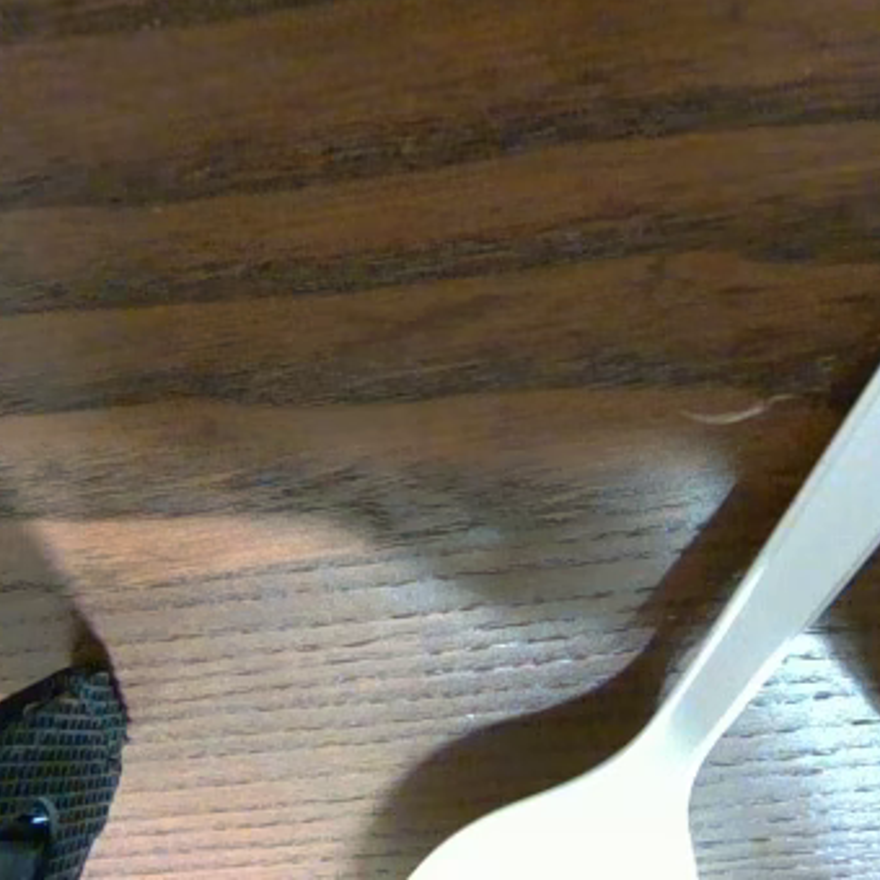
In the wrist camera view, aligning the jaws with the spoon takes a move of 1 cm to the right and 1 cm down.
The distance from the camera to the spoon is 9 cm.
